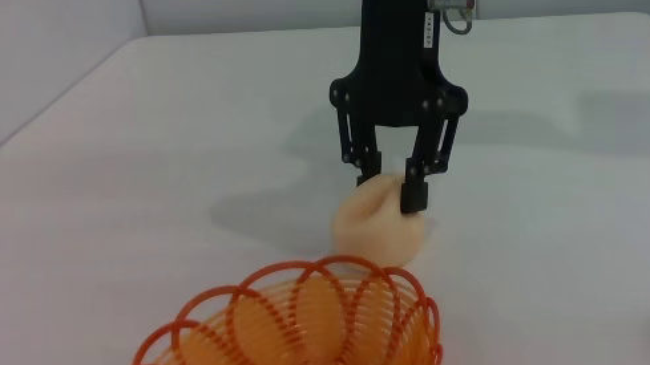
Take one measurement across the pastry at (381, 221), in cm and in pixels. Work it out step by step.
Physical size ≈ 5.6 cm
Endpoints: (332, 221), (424, 221)
Size in the image = 424 − 332 = 92 px
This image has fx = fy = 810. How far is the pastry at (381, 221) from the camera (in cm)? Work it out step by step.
Depth = focal length × physical size ÷ size in the image = 810 × 5.6 ÷ 92 = 49.3 cm
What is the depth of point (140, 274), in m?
0.494
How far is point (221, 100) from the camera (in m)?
0.735
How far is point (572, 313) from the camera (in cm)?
43.3
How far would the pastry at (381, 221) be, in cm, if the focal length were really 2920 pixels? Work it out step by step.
Depth = focal length × physical size ÷ size in the image = 2920 × 5.6 ÷ 92 = 177.7 cm
